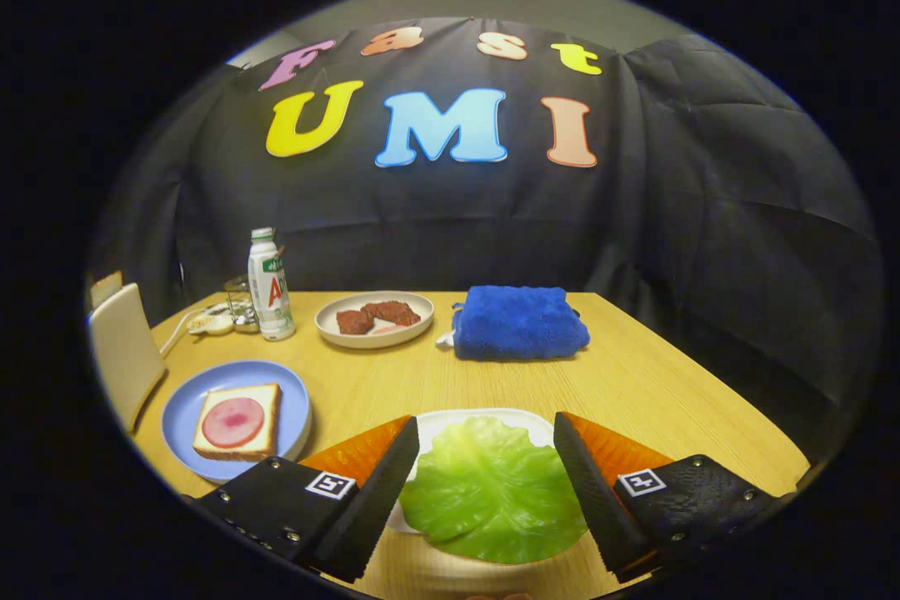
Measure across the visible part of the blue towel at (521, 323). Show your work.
True size ≈ 18.5 cm
Edge pixels: (452, 323), (582, 323)
Size in pixels = 582 - 452 = 130 px
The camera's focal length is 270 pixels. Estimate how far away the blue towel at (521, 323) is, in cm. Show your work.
Distance from the camera = focal length × true size / size in pixels = 270 × 18.5 / 130 = 38.4 cm
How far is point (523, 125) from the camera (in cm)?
61.4
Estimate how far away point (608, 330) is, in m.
0.487
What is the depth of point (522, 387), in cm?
31.5
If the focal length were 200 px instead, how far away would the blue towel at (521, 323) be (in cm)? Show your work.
Distance from the camera = focal length × true size / size in pixels = 200 × 18.5 / 130 = 28.5 cm
